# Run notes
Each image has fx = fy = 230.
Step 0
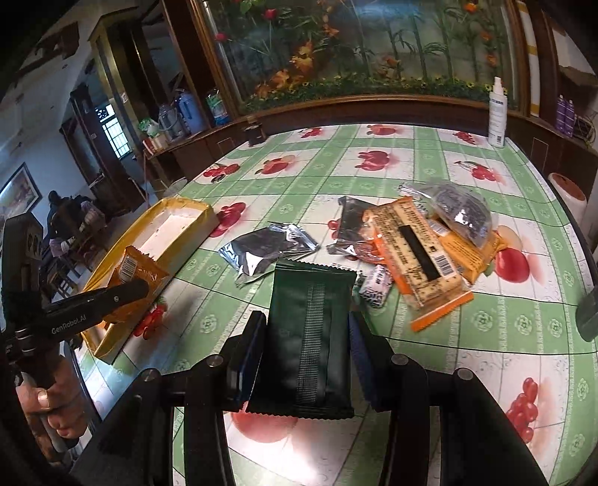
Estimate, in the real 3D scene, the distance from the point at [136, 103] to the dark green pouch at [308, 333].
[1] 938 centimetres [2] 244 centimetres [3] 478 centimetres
[2]

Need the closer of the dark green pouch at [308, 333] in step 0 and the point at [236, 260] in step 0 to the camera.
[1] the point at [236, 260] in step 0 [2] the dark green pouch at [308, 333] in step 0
[2]

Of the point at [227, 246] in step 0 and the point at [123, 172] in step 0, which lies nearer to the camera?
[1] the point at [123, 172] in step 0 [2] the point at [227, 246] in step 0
[2]

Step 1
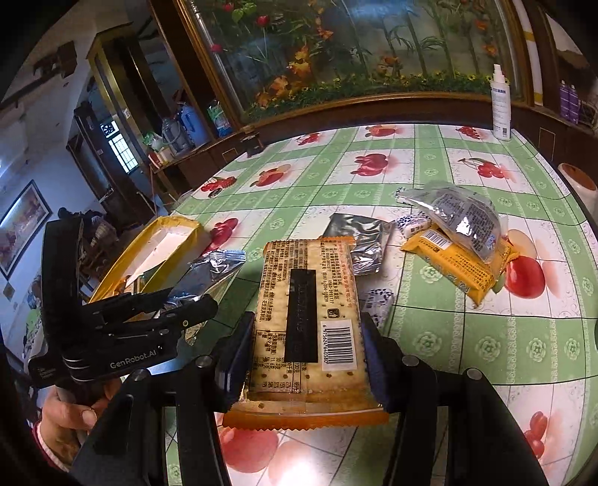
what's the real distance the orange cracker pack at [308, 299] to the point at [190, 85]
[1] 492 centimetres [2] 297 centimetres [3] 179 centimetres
[3]

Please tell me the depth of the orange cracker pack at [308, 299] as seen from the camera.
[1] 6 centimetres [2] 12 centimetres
[2]

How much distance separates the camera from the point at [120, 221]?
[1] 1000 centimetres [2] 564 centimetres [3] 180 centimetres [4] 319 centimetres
[4]

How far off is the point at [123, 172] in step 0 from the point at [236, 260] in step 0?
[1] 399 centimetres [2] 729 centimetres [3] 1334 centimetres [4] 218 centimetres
[1]

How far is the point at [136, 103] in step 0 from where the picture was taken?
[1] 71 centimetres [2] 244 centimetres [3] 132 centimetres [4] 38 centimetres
[3]

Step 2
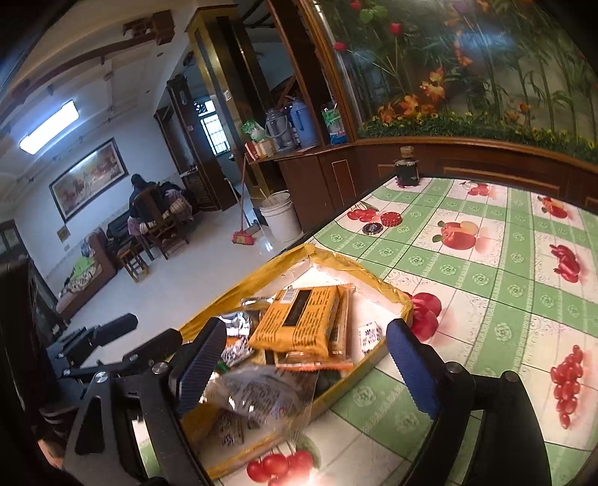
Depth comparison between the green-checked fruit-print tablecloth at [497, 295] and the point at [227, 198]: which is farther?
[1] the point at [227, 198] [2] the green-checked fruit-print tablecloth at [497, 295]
[1]

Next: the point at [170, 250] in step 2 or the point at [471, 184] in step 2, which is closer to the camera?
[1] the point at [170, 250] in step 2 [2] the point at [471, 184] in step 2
[2]

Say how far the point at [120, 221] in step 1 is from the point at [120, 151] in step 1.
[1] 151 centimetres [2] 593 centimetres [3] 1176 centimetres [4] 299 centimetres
[1]

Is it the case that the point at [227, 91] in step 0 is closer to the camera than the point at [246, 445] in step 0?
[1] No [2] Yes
[1]

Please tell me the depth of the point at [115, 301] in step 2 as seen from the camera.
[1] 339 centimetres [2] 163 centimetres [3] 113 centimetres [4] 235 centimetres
[4]

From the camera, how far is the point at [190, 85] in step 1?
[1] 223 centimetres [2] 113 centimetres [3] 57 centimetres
[2]

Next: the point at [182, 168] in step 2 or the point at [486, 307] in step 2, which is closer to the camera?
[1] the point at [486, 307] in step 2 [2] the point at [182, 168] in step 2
[1]

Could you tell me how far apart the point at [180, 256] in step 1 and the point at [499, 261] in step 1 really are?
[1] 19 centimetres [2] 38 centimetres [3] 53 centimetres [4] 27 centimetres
[2]

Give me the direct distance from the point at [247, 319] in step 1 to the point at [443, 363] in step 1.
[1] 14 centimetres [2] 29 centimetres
[1]

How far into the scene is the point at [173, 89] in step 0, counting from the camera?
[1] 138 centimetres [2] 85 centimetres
[1]

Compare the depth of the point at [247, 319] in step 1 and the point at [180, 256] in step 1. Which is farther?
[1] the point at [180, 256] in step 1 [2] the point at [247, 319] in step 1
[1]

